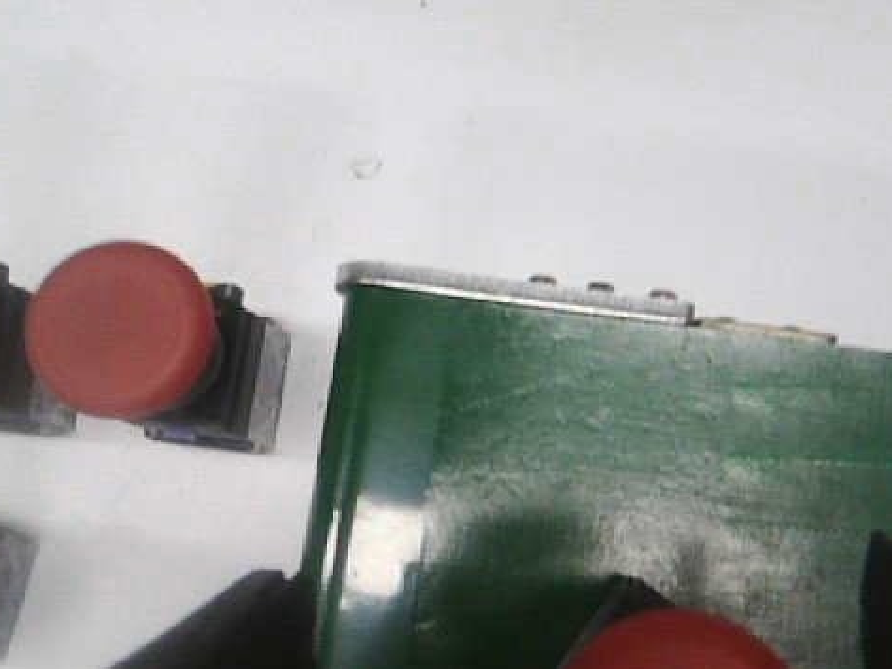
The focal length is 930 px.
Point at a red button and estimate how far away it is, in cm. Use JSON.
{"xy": [120, 322], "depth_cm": 19.9}
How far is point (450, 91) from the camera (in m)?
0.288
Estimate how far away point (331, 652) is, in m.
0.196
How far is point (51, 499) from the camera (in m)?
0.265
